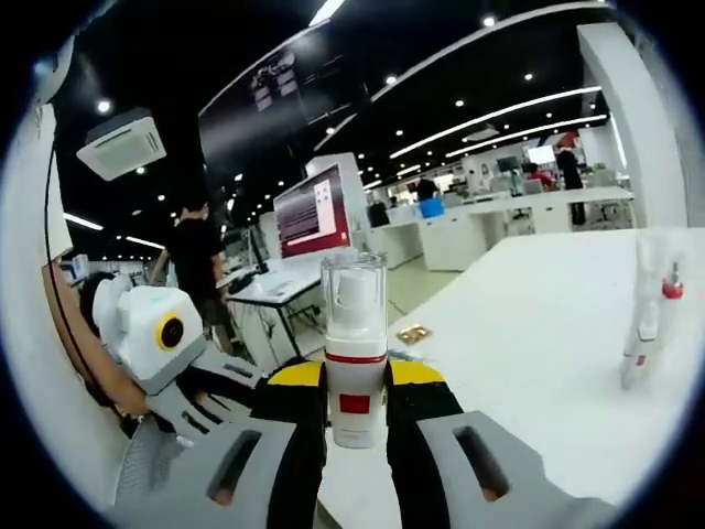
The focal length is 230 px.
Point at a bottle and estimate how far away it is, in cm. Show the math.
Position in the image: (355, 347)
Edges: (325, 350), (387, 350)
Apparent span = 387 - 325 = 62 px
True span ≈ 2.7 cm
Depth = focal length · true span / apparent span = 230 · 2.7 / 62 = 10.0 cm
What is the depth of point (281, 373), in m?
0.087
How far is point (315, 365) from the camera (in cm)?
9.6
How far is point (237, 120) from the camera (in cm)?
57.1
